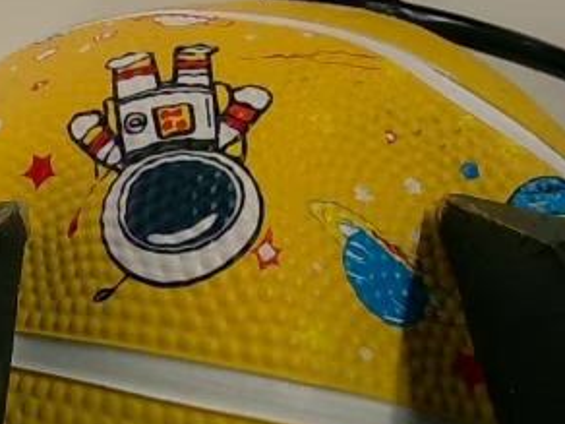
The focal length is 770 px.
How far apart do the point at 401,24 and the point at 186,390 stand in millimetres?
78

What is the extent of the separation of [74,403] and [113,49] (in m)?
0.06

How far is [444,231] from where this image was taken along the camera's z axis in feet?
0.34

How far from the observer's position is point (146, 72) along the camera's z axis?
0.11 m

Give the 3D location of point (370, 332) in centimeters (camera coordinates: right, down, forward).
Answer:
(1.0, 1.4, 9.5)

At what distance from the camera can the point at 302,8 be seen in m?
0.13

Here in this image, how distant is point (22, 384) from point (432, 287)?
53 millimetres

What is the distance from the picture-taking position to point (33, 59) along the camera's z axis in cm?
12.7

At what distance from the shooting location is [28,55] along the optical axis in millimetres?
130

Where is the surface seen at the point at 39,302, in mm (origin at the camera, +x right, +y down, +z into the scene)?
(-31, 12, 97)

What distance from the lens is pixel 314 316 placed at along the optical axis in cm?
9.3

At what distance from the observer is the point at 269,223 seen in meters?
0.10

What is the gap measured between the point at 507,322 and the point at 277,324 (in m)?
0.03

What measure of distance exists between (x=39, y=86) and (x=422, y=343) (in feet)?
0.22

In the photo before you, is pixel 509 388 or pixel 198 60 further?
pixel 198 60

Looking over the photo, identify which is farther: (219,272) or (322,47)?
(322,47)

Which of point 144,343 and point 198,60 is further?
point 198,60

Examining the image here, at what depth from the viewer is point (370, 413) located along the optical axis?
0.09 m

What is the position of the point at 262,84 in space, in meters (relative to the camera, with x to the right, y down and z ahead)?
(-0.003, -0.018, 0.111)

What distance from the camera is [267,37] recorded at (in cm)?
12.0
